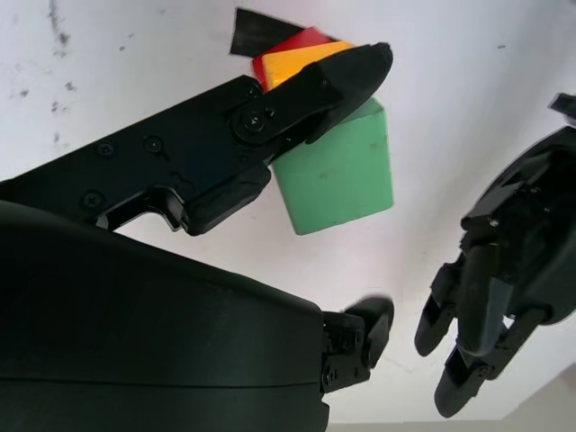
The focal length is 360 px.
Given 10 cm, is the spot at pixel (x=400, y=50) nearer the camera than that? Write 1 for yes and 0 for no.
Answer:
0
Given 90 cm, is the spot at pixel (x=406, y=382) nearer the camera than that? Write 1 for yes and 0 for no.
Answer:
1
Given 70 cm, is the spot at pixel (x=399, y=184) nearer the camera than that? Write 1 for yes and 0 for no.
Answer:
1
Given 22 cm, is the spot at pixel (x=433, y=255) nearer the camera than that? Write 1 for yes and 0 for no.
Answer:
0
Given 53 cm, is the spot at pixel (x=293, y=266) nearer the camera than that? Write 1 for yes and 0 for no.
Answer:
1
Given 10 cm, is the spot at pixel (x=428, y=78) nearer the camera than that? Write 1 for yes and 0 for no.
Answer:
0
